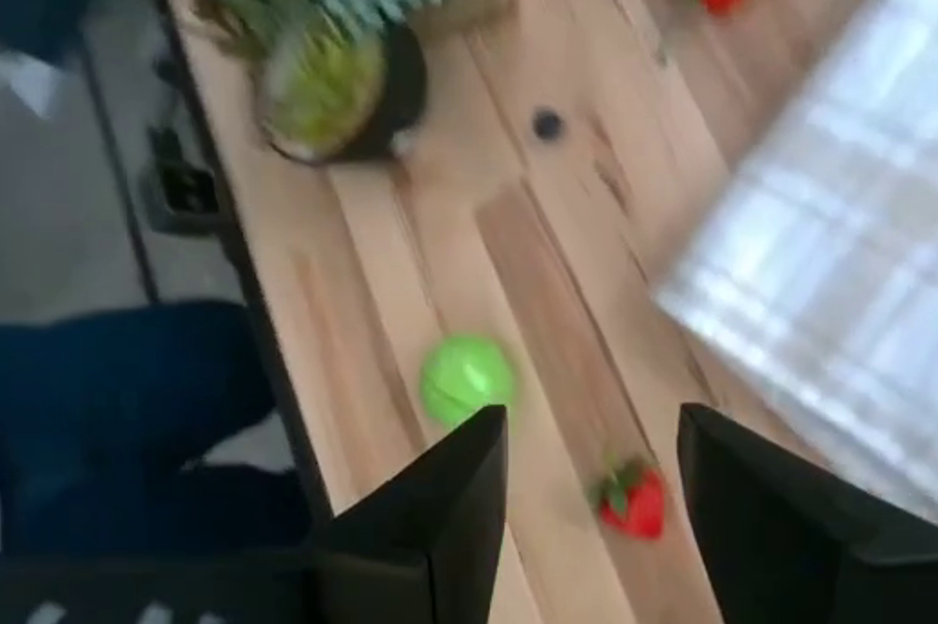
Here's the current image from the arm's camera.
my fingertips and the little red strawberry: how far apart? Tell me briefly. Estimated at 167 mm.
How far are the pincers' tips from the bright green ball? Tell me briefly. 192 mm.
